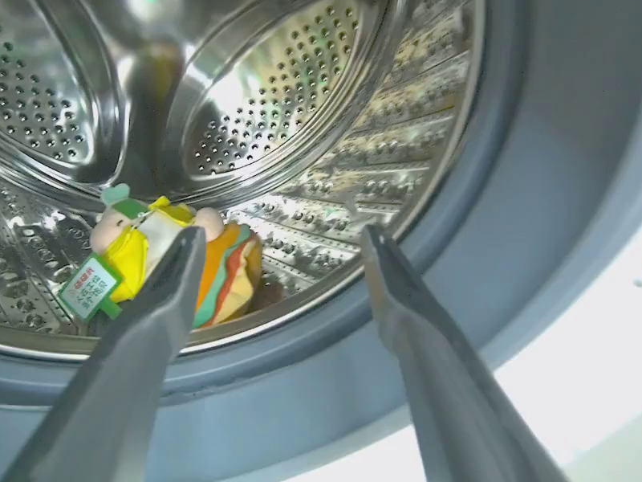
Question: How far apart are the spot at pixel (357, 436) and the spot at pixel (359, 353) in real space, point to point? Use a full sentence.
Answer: The 3D distance between the spot at pixel (357, 436) and the spot at pixel (359, 353) comes to 4.4 cm.

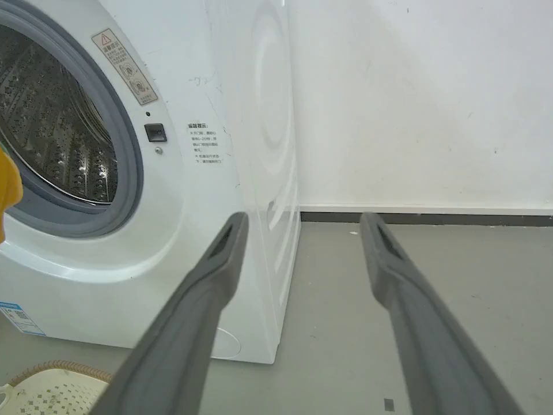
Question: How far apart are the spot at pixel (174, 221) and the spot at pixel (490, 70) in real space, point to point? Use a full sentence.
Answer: The 3D distance between the spot at pixel (174, 221) and the spot at pixel (490, 70) comes to 79.8 cm.

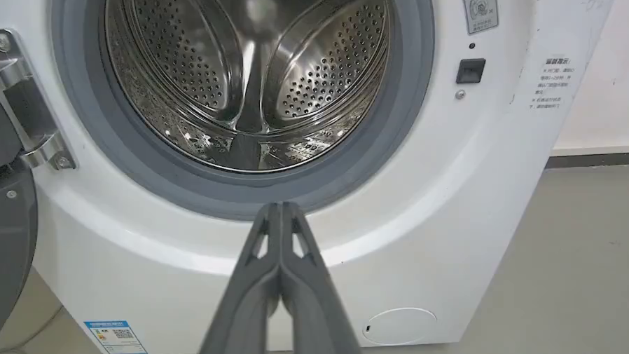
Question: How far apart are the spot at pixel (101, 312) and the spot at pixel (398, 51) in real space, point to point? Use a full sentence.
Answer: The 3D distance between the spot at pixel (101, 312) and the spot at pixel (398, 51) comes to 52.2 cm.

